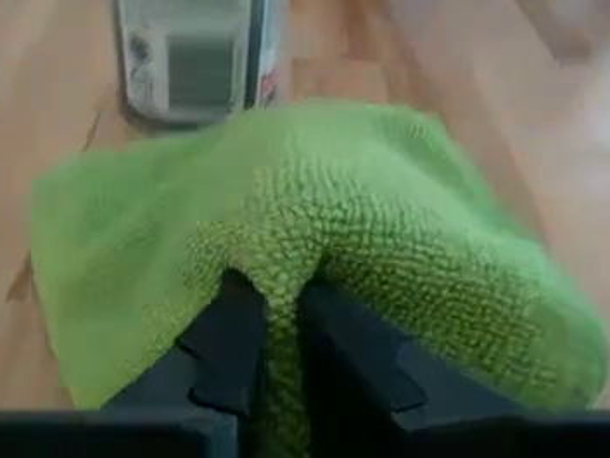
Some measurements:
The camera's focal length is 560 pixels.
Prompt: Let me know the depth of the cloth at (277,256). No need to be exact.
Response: 91 millimeters or so.

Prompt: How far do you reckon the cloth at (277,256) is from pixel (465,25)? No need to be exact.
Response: It's about 269 millimeters.

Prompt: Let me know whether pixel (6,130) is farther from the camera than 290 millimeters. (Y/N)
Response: N

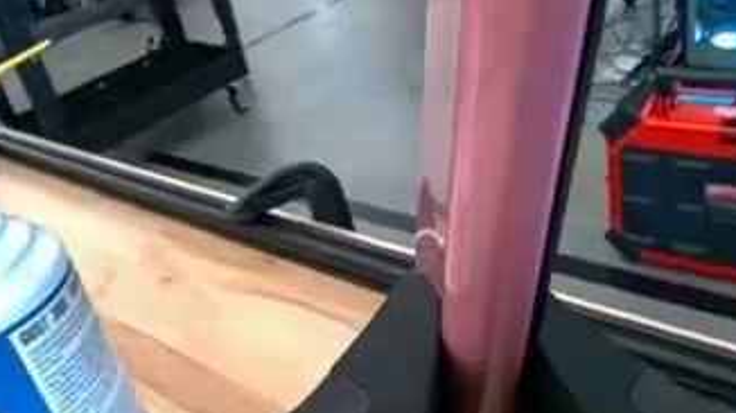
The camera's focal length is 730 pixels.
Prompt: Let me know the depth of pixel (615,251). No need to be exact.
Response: 1776 millimeters or so.

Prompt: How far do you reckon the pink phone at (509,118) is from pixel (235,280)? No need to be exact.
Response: It's about 456 millimeters.

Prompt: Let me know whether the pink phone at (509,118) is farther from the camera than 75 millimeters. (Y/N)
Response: N

